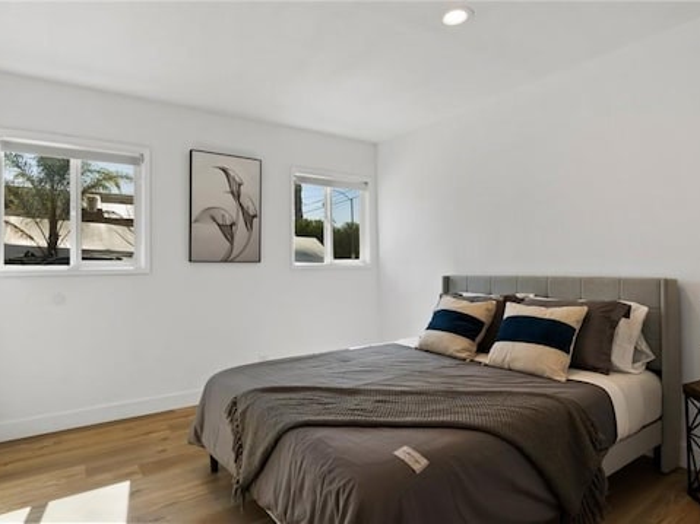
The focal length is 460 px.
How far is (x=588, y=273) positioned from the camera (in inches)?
125

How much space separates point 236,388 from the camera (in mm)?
2305

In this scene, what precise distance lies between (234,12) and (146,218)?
1.84m

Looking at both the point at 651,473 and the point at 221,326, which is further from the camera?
the point at 221,326

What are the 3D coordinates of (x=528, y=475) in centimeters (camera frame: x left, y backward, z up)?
(-66, -172, -79)

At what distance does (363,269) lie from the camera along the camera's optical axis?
4.92 metres

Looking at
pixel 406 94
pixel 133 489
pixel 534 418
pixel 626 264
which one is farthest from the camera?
pixel 406 94

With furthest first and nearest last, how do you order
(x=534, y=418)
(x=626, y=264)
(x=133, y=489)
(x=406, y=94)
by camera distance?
(x=406, y=94) > (x=626, y=264) > (x=133, y=489) > (x=534, y=418)

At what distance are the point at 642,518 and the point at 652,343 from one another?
0.99m

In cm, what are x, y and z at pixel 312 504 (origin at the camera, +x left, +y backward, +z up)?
(13, -151, -80)

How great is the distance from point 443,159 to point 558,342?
2186 mm

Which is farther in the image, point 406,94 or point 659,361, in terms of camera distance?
point 406,94

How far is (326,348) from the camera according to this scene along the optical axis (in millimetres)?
4635

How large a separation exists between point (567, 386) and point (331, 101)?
2.69 m

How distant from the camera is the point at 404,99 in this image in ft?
12.2

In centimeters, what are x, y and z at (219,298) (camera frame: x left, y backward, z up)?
(114, -398, -32)

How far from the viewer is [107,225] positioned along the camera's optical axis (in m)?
3.53

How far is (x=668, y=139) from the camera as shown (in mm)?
2767

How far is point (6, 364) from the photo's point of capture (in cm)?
304

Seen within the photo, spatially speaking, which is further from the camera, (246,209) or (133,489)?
(246,209)

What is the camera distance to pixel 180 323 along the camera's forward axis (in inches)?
148

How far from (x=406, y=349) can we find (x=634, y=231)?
163 cm

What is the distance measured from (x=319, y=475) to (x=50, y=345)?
2.63 metres
